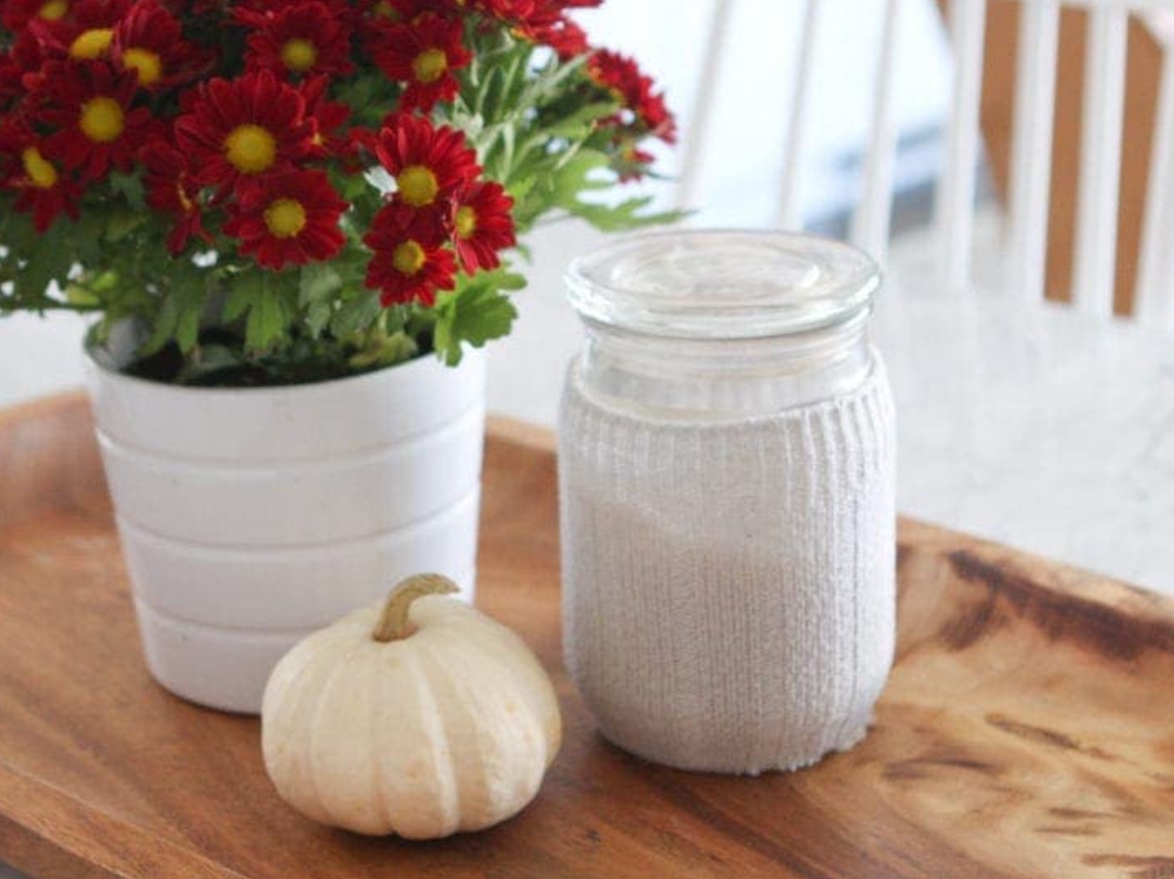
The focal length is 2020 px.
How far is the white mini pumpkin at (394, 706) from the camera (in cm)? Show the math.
Endpoints: (260, 710), (562, 710)
Physical size: about 9.1 cm
Apparent size = 562 - 260 = 302 px
Depth = focal length * physical size / apparent size = 2020 * 9.1 / 302 = 60.9 cm
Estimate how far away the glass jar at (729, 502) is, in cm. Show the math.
Endpoints: (729, 229), (729, 775)
Physical size: about 17.2 cm
Apparent size = 775 - 229 = 546 px
Depth = focal length * physical size / apparent size = 2020 * 17.2 / 546 = 63.6 cm
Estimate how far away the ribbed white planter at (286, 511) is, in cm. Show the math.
Endpoints: (99, 456), (483, 456)
Physical size: about 13.4 cm
Apparent size = 483 - 99 = 384 px
Depth = focal length * physical size / apparent size = 2020 * 13.4 / 384 = 70.5 cm
